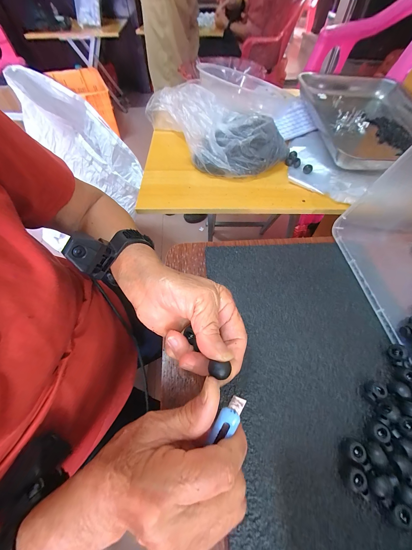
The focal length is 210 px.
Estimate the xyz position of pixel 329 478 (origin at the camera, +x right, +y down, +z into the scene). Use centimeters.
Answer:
(10.8, 17.9, 18.4)

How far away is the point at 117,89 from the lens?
1.796 m

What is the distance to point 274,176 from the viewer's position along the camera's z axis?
1.419 ft

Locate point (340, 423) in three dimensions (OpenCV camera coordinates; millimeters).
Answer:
(133, 146, 207)

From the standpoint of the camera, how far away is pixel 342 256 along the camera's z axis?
0.312 meters

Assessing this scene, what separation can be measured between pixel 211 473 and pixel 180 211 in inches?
13.93

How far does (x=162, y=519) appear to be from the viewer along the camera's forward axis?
11.0 cm

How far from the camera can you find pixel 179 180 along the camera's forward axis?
423 mm

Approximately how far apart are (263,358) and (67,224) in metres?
0.295

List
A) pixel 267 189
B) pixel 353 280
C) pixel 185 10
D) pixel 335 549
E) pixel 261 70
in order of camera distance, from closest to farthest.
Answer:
1. pixel 335 549
2. pixel 353 280
3. pixel 267 189
4. pixel 261 70
5. pixel 185 10

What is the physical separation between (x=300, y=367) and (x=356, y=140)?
0.504 m

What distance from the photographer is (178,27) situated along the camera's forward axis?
72.9 centimetres

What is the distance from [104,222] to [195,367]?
220 mm

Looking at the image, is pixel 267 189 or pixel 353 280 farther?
pixel 267 189

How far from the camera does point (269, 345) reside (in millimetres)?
245

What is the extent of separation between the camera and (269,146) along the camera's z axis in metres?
0.408

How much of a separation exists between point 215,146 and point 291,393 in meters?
0.415

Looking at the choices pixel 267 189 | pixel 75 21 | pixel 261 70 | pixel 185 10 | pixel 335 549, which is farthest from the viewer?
pixel 75 21

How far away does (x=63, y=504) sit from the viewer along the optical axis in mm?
147

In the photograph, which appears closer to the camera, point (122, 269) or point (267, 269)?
point (122, 269)

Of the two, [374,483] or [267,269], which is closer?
[374,483]

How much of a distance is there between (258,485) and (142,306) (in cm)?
18.3

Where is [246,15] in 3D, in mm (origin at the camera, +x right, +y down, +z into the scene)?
(256, -1645, 1332)
